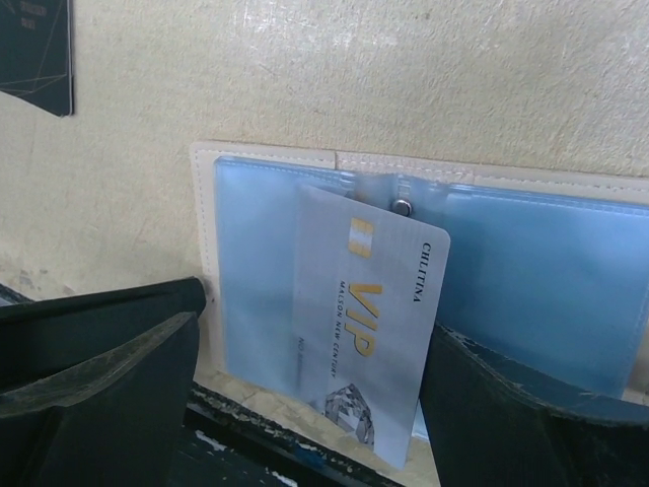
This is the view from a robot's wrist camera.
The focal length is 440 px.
1. how about the silvery credit card at (371, 325), is it farther than 24 centimetres from the camera
No
2. how about the point at (177, 462), is it farther than 14 centimetres from the camera
Yes
3. how about the black VIP card at (11, 46), is it farther than 40 centimetres from the camera
No
4. how about the point at (158, 213), is it farther than 34 centimetres from the camera
No
